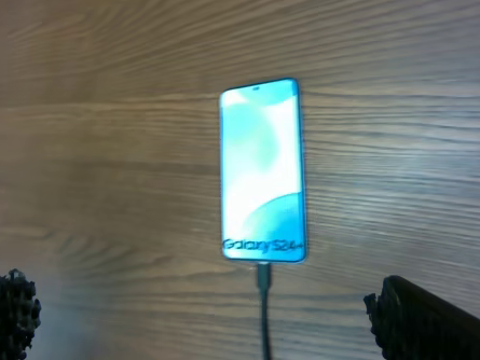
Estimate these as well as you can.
Q: Distance from the end of the fingers to the phone, please. Give it in cm.
A: 23.1
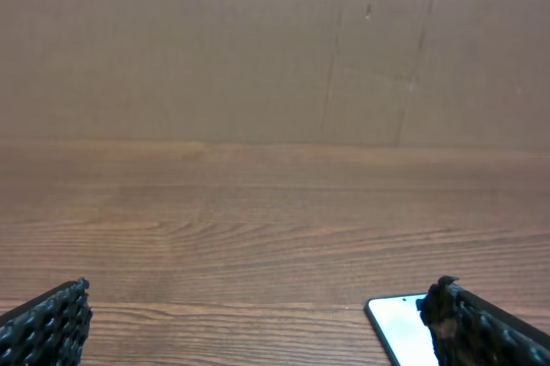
Q: Distance from the end of the fingers to the phone, please. Give it in cm.
A: 25.2
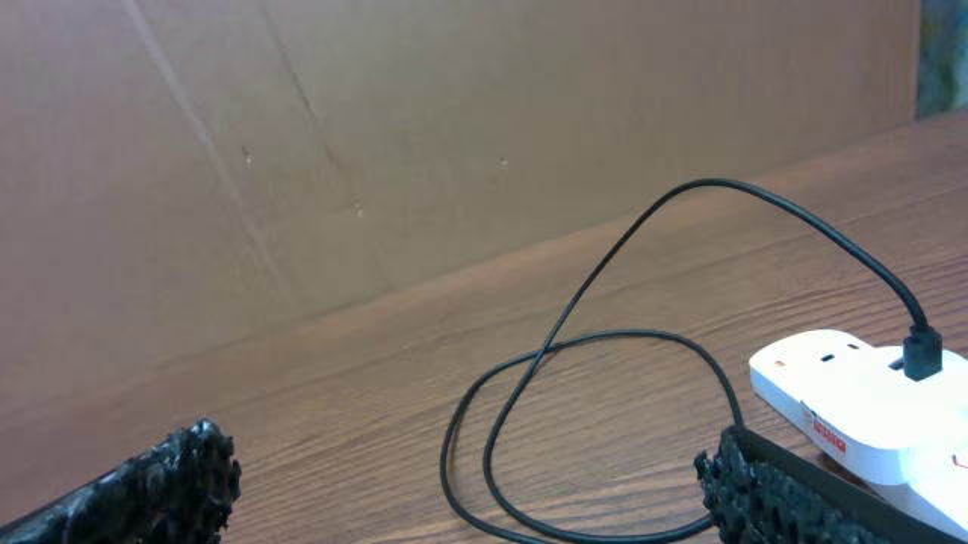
Q: Distance from the end of the fingers to the white adapter, please. Give it in cm.
A: 21.4
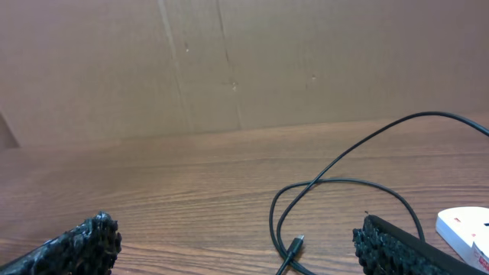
Q: Distance from the end of the fingers to the white adapter, please. Give it in cm.
A: 29.9
